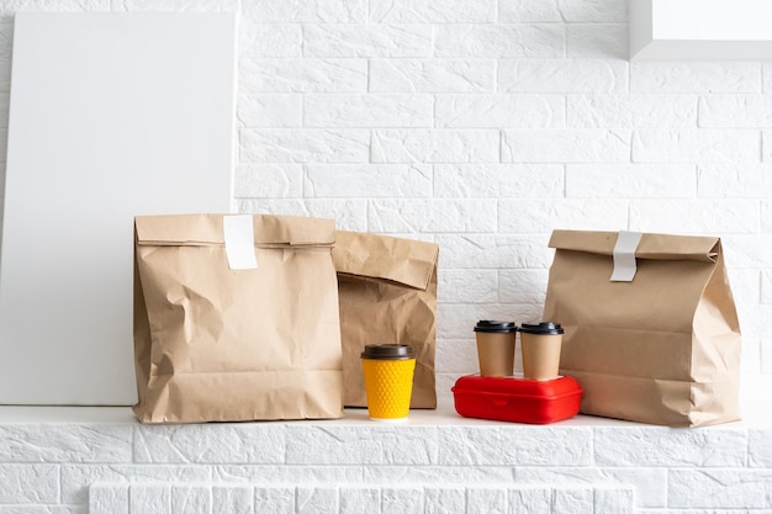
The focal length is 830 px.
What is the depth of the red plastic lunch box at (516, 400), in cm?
148.5
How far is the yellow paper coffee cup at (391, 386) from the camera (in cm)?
147.9
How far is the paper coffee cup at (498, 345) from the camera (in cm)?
155.0
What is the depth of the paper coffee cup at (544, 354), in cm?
149.2
